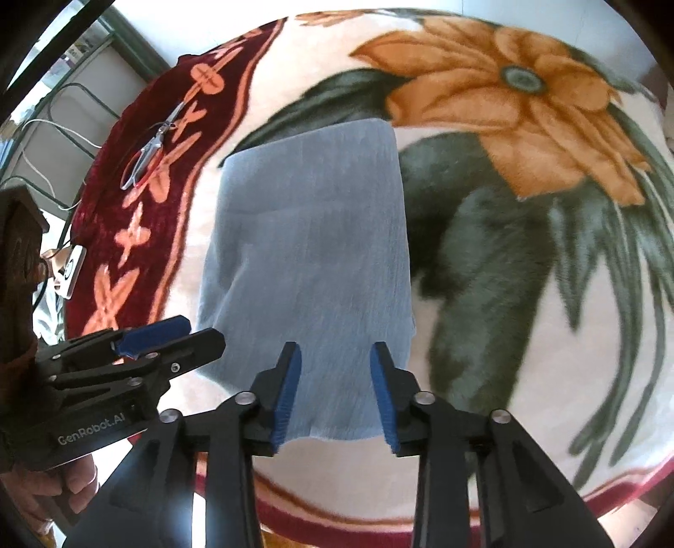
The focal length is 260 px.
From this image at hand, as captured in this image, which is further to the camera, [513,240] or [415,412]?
[513,240]

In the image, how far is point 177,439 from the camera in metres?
0.055

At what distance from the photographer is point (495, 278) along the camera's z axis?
16.0 centimetres

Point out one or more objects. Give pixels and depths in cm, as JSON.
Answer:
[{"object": "pants", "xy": [307, 252], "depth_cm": 16.8}]

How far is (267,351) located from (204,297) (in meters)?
0.072

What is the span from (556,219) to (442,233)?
0.109 metres

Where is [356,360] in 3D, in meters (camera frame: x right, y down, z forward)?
(0.011, 0.044, 0.142)

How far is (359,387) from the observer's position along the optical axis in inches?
5.36

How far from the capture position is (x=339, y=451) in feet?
0.530

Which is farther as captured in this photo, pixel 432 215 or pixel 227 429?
pixel 432 215

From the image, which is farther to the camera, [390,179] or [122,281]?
[122,281]

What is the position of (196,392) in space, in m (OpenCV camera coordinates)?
(-0.129, 0.100, 0.198)

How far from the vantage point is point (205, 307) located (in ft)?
0.591

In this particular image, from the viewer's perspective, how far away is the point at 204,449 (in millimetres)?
64

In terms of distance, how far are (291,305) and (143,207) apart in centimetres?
33.4

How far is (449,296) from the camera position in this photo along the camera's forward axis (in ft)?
0.548

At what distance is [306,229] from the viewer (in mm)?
170

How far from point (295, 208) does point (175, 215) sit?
0.684ft
